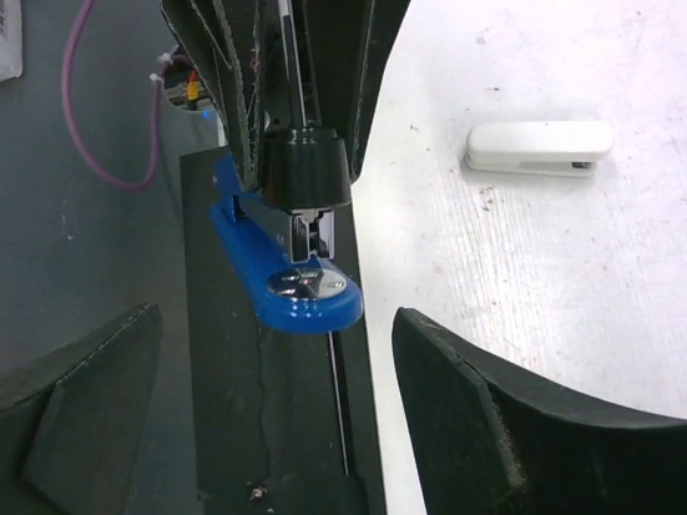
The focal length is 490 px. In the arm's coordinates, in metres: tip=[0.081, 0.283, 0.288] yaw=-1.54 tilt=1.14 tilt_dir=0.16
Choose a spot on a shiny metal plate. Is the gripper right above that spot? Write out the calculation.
Shiny metal plate: at (312, 287)
Spot straight below the gripper: (283, 321)
Error right in the picture ≈ 0.008 m
Error up in the picture ≈ 0.011 m
Picture right, in the arm's axes = (cos(yaw), sin(yaw)) = (cos(-1.54), sin(-1.54)) = (0.031, -1.000)
Picture up, in the arm's axes = (-sin(yaw), cos(yaw)) = (1.000, 0.031)
Move = error right * picture right + error up * picture up = 0.008 * (0.031, -1.000) + 0.011 * (1.000, 0.031) = (0.011, -0.008) m
Target = tip + move = (0.081, 0.283) + (0.011, -0.008) = (0.092, 0.275) m
Length of the move = sqrt(0.011^2 + (-0.008)^2) = 0.014 m
Lined up (within 0.02 m)? 0.014 < 0.02, so yes
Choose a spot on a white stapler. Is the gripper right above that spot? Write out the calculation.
White stapler: at (538, 145)
Spot straight below the gripper: (283, 321)
Error right in the picture ≈ 0.141 m
Error up in the picture ≈ 0.160 m
Picture right, in the arm's axes = (cos(yaw), sin(yaw)) = (cos(-1.54), sin(-1.54)) = (0.031, -1.000)
Picture up, in the arm's axes = (-sin(yaw), cos(yaw)) = (1.000, 0.031)
Move = error right * picture right + error up * picture up = 0.141 * (0.031, -1.000) + 0.160 * (1.000, 0.031) = (0.164, -0.136) m
Target = tip + move = (0.081, 0.283) + (0.164, -0.136) = (0.245, 0.147) m
Length of the move = sqrt(0.164^2 + (-0.136)^2) = 0.213 m
Lined up (within 0.02 m)? 0.213 >= 0.02, so no
